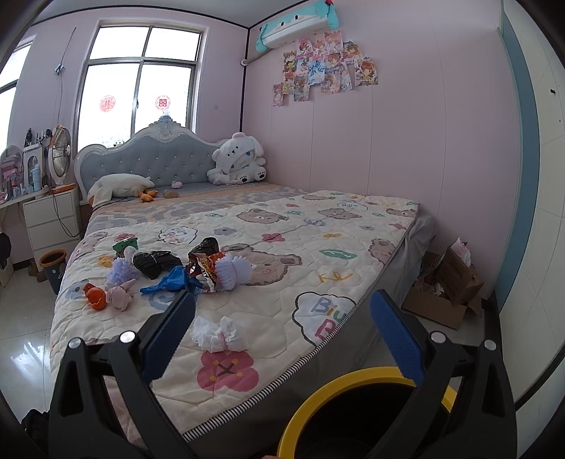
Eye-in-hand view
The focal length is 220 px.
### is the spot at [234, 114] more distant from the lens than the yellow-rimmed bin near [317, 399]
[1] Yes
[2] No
1

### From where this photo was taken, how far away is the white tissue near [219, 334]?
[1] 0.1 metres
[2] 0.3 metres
2

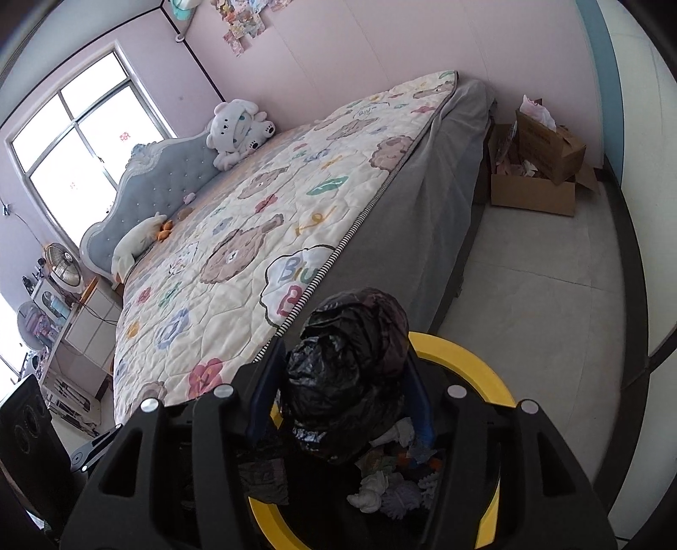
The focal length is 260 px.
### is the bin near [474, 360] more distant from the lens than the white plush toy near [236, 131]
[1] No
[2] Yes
1

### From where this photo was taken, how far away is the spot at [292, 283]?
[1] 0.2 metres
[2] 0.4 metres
2

